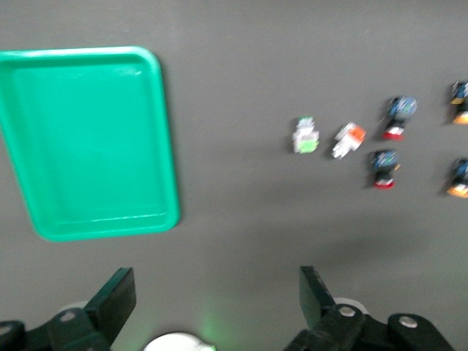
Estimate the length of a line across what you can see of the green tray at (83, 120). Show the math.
Real size ~ 33.6 cm
Edges: (78, 49), (96, 237)
Apparent size = sqrt((96 - 78)**2 + (237 - 49)**2) = 189 px
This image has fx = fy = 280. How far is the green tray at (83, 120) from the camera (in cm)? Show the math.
Distance from the camera = focal length * real size / apparent size = 280 * 33.6 / 189 = 49.8 cm
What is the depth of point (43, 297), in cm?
60.8
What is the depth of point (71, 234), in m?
0.544
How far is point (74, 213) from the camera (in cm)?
55.1
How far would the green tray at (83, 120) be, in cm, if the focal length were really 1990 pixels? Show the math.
Distance from the camera = focal length * real size / apparent size = 1990 * 33.6 / 189 = 353.8 cm
